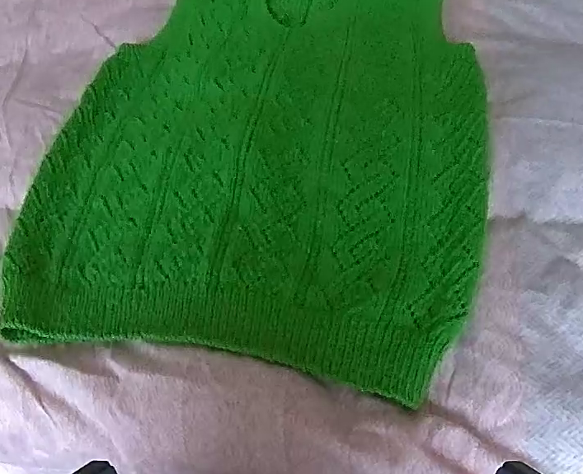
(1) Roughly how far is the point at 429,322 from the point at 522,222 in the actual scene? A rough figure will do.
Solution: About 5 in.
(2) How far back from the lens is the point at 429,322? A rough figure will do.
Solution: About 16 in.
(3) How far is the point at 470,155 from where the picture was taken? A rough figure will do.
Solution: About 19 in.
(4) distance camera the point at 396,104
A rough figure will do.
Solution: About 20 in.
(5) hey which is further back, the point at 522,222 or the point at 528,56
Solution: The point at 528,56.
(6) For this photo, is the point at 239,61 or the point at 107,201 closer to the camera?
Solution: The point at 107,201.
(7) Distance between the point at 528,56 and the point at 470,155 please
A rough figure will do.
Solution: About 7 in.
